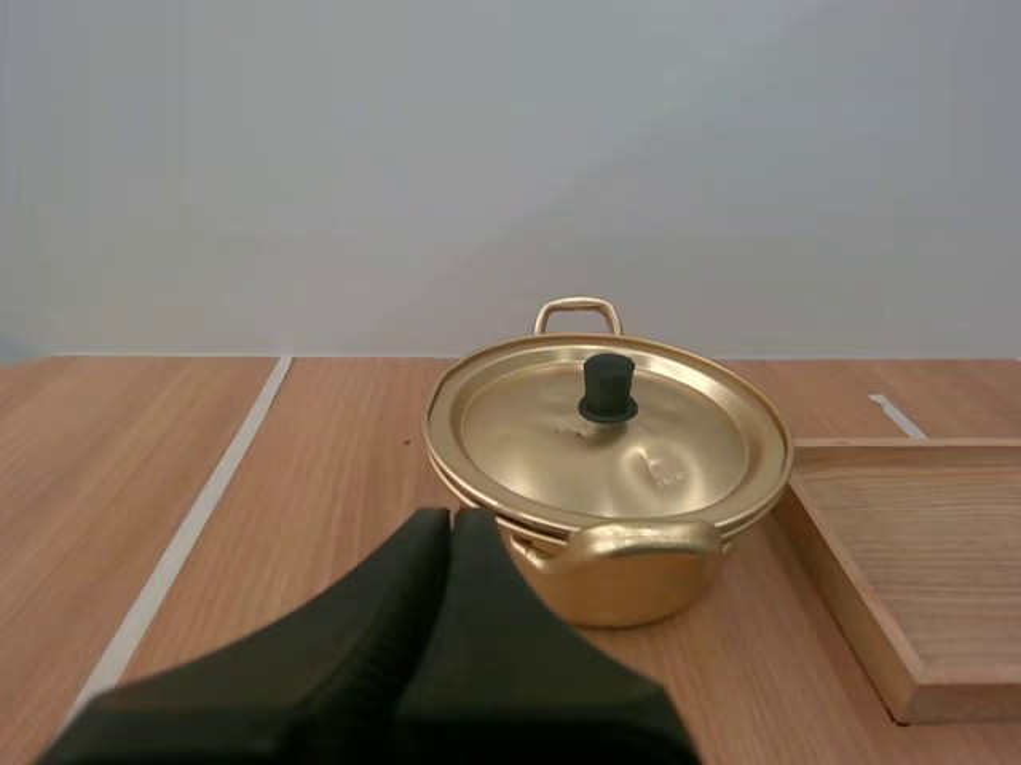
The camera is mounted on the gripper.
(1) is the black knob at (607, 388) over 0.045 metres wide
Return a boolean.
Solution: false
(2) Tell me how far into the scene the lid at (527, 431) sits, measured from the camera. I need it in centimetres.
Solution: 27.8
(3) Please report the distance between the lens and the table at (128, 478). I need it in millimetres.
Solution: 349
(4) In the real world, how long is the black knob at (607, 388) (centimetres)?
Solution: 3.3
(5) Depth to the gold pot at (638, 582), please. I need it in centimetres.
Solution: 22.4
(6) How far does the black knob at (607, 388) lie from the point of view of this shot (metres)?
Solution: 0.276
